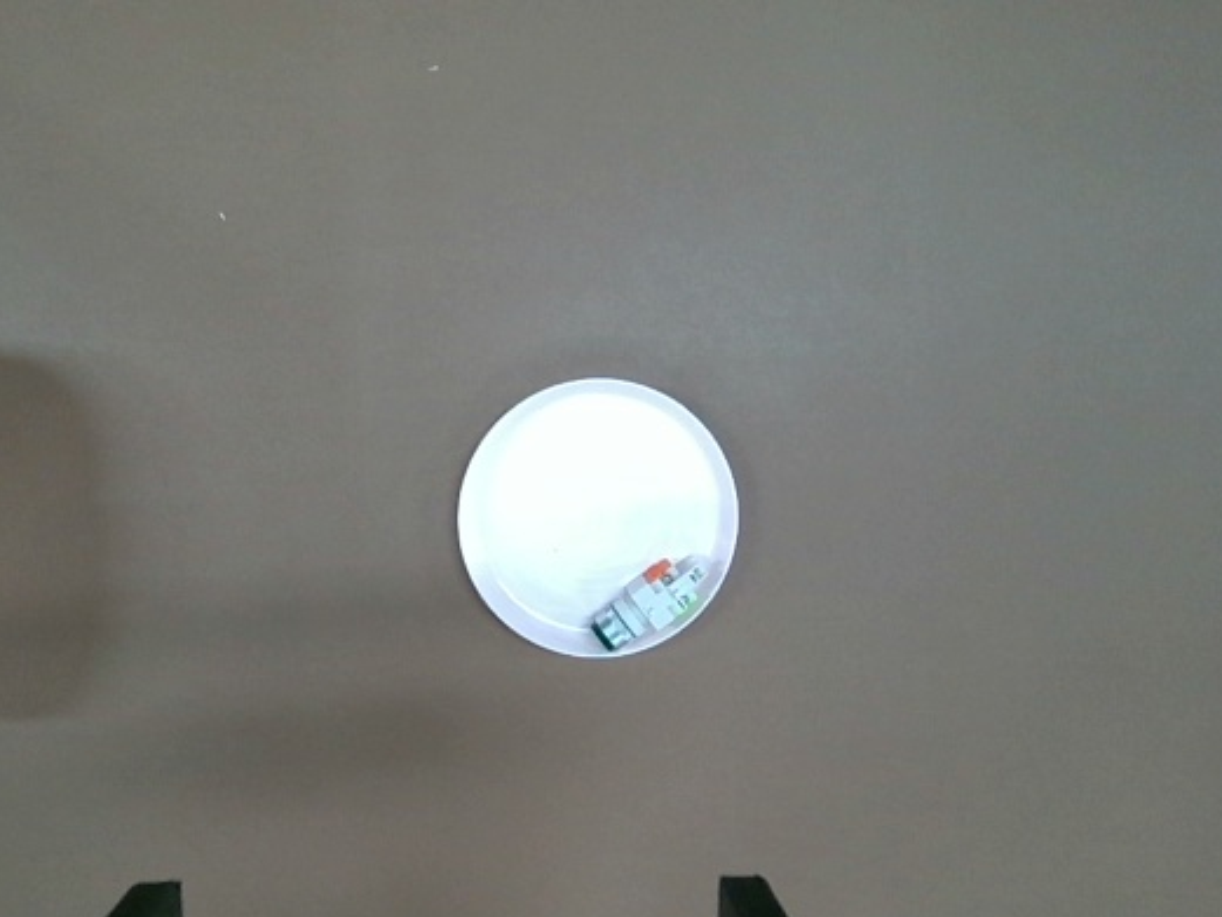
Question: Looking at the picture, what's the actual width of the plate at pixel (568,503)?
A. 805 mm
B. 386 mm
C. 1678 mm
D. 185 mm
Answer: D.

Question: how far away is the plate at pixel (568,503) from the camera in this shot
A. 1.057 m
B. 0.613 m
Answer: B.

